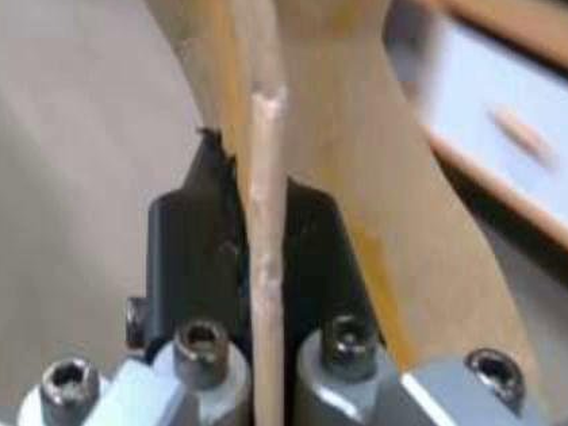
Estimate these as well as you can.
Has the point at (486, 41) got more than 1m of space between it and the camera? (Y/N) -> Y
